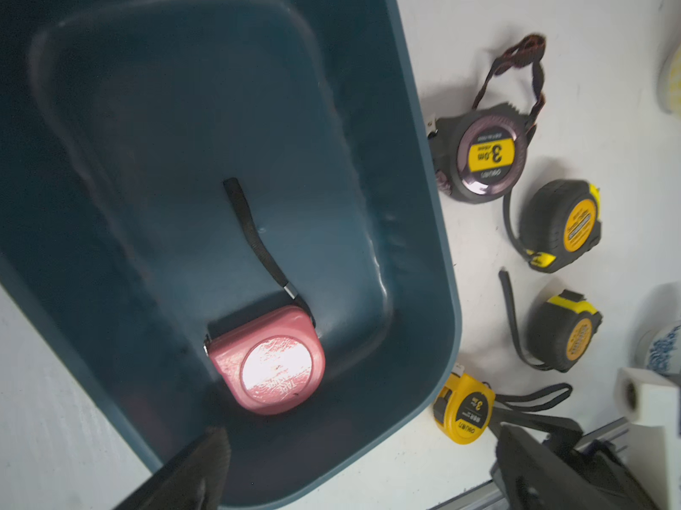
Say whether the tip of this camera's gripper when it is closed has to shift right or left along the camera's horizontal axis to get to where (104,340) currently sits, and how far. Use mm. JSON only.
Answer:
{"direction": "left", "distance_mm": 101}

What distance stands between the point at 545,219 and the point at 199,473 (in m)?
0.29

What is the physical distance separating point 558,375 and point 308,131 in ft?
1.31

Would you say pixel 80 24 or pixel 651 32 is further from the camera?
pixel 651 32

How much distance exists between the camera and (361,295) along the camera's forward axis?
0.21 m

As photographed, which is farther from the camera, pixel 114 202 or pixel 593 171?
pixel 593 171

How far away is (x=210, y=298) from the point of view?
0.18 meters

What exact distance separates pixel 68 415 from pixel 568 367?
0.42 m

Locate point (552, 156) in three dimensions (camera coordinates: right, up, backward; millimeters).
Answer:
(207, 90, -283)

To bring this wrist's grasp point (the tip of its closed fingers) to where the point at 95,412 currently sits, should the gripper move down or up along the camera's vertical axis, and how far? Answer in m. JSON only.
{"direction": "down", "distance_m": 0.032}

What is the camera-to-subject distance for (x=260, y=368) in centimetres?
17.5

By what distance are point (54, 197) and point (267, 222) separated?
0.10 metres

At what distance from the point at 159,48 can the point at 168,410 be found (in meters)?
0.17

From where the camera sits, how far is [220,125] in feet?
0.55

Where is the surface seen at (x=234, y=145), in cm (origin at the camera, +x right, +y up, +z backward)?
(-6.3, 6.0, -17.2)

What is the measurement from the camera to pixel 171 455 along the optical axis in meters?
0.13

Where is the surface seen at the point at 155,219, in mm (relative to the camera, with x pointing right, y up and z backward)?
(-103, 18, -159)

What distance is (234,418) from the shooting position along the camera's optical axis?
0.19 metres

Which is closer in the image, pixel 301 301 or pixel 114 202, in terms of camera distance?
pixel 114 202

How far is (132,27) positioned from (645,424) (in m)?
0.37

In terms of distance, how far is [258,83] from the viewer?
171mm

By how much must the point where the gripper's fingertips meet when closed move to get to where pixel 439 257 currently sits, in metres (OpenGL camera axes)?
(0.057, 0.052, -0.071)

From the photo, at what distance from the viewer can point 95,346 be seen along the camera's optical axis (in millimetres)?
114

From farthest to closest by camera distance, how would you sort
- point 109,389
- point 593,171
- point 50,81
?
1. point 593,171
2. point 50,81
3. point 109,389

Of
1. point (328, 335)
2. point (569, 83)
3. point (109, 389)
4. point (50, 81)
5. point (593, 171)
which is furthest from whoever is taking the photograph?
point (593, 171)

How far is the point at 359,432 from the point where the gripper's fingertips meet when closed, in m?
0.09

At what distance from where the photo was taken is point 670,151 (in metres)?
0.36
